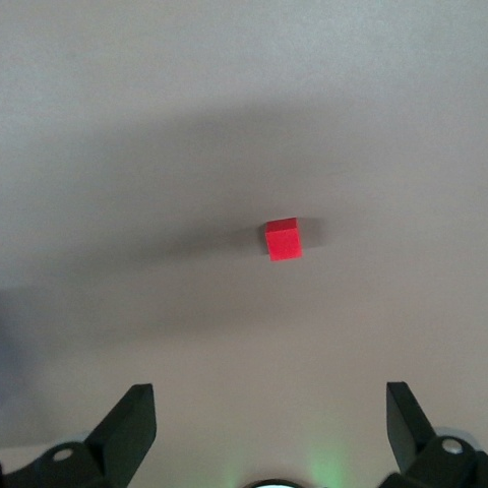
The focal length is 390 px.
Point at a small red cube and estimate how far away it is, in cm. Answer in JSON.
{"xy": [282, 233], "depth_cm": 42.6}
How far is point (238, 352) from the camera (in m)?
0.530
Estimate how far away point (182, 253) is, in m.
0.470
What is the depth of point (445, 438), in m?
0.108
